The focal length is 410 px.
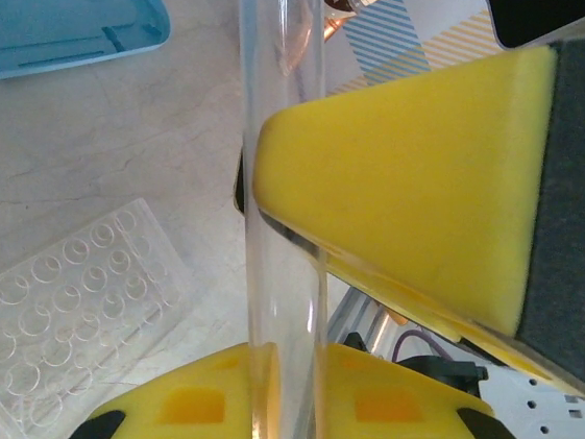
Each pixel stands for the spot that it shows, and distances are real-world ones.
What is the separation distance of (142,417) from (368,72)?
59.6 cm

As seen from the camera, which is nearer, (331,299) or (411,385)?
(411,385)

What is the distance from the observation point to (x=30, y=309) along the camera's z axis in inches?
8.97

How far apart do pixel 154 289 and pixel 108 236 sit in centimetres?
5.1

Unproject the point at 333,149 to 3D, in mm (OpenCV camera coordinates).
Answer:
(6, -10, 57)

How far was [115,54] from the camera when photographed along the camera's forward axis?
1.017 ft

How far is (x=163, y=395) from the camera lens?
2.69 inches

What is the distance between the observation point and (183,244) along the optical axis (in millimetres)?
331

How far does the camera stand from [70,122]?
27.9cm

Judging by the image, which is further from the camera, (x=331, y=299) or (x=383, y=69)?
(x=383, y=69)

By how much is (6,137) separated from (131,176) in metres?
0.086

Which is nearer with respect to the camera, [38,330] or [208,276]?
[38,330]

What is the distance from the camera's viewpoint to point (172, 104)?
366mm

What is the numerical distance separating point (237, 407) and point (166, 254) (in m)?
0.267

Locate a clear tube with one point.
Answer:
[287,298]

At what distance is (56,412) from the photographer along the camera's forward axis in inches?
8.85

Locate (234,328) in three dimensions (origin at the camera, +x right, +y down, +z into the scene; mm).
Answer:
(-50, 94, 351)

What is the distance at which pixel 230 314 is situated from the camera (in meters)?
0.353
